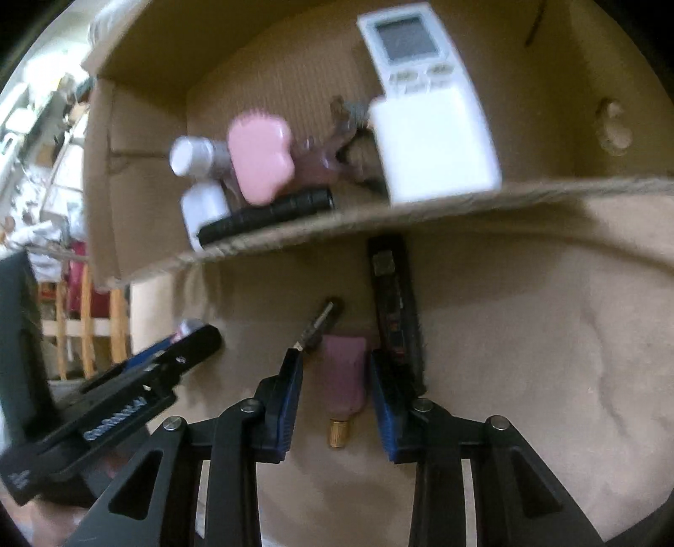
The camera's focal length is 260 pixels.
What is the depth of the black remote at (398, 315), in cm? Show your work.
Real size ≈ 2.0 cm
Edge pixels: (376, 319), (417, 312)
Size in pixels = √((417 - 376)² + (319 - 312)²) = 42 px
Distance = focal length × real size / size in pixels = 260 × 2.0 / 42 = 12.4 cm
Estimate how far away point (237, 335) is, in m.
0.166
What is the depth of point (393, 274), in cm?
12.0
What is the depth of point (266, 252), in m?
0.160
